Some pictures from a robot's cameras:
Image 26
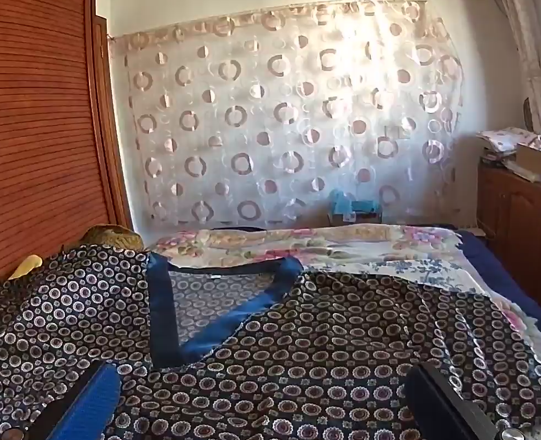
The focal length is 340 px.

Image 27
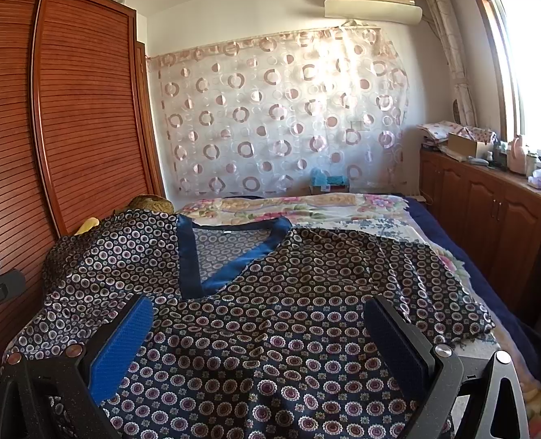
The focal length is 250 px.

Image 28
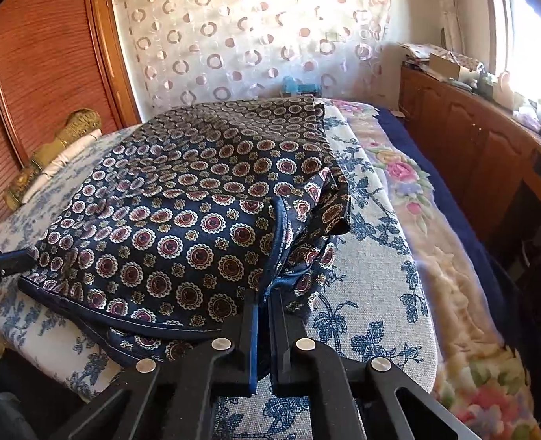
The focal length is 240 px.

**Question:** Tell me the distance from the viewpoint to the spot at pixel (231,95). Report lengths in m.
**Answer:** 1.910 meters

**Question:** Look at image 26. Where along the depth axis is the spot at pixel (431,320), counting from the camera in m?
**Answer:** 0.326 meters

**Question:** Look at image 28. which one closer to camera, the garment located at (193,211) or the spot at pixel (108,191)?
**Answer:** the garment located at (193,211)

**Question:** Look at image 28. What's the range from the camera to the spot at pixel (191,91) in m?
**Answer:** 1.902 meters

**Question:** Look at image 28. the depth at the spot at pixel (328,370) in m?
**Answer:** 0.059 meters

